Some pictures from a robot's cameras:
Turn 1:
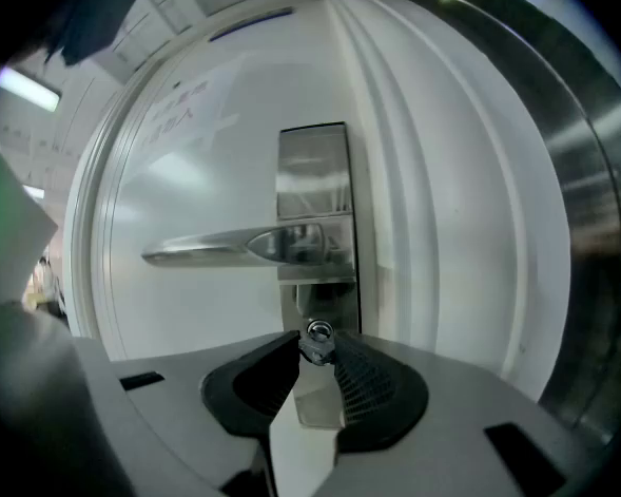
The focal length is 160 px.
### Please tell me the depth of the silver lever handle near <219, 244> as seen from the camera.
7.7cm

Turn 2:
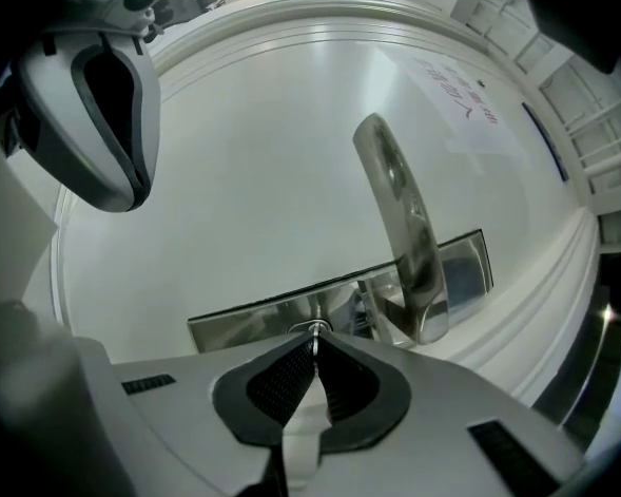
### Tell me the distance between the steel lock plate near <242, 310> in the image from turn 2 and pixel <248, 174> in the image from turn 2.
13.2cm

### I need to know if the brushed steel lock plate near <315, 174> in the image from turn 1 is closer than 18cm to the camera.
Yes

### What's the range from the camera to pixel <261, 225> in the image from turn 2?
14.3cm

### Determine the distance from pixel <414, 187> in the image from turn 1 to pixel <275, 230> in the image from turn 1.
9.7cm

